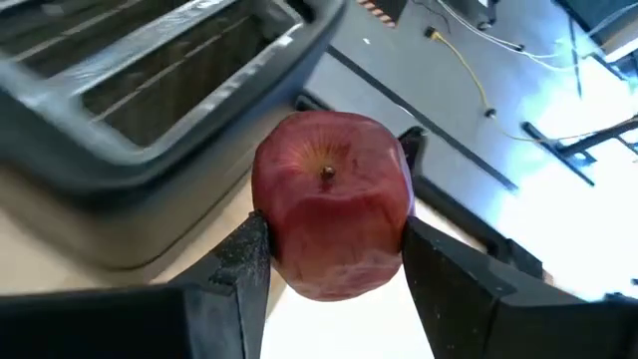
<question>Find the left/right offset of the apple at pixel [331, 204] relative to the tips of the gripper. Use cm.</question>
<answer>0.7 cm left, approximately.</answer>
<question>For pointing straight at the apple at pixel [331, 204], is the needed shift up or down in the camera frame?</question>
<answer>Shift up.</answer>
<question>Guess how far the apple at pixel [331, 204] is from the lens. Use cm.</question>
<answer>That's 9.2 cm.</answer>
